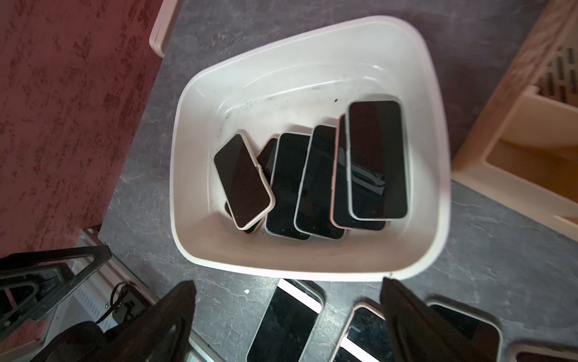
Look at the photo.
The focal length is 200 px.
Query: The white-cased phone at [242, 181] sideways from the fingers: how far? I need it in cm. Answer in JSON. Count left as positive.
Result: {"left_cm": 7.2}
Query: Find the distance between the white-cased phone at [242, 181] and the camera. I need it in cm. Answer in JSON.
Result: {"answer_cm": 33.2}
